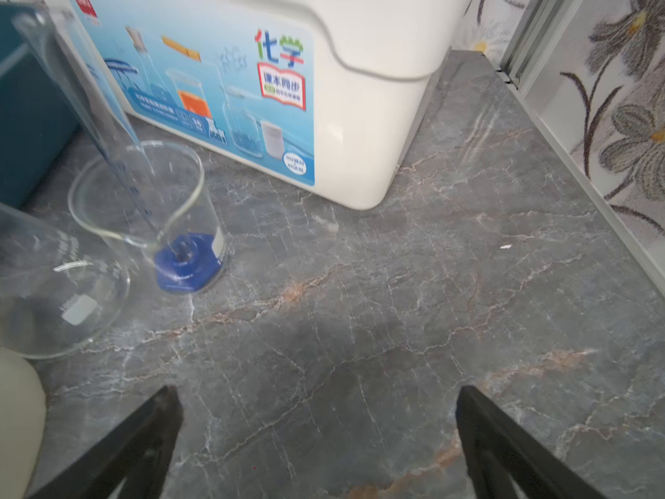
The depth of the spot at 345,462 is 5.4 in.
Comparing the spot at 449,33 and the spot at 503,140, the more distant object is the spot at 503,140.
In this image, the depth of the spot at 383,378 is roughly 6.2 in.
